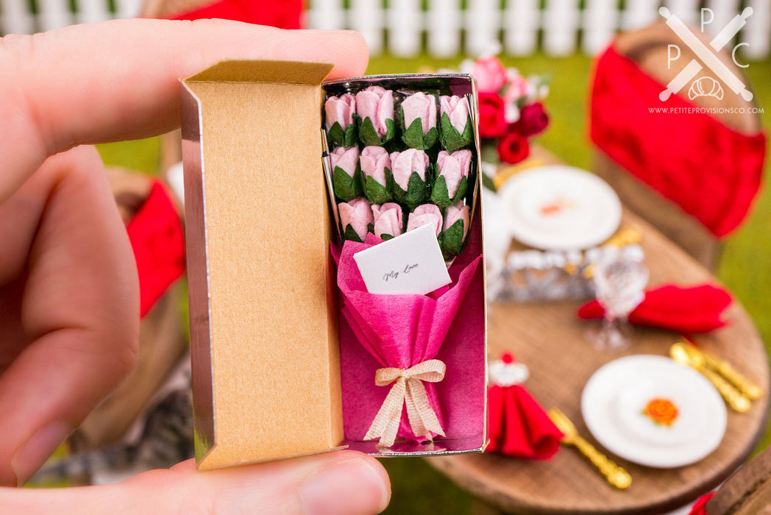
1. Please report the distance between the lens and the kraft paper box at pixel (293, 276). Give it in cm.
12.4 cm, roughly.
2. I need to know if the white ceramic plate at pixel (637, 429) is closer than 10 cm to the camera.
no
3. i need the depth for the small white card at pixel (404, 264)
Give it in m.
Somewhere near 0.127 m.
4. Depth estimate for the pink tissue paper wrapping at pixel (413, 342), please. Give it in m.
Roughly 0.129 m from the viewpoint.
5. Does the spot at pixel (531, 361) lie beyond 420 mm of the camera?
no
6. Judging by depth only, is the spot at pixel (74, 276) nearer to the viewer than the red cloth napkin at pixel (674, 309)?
yes
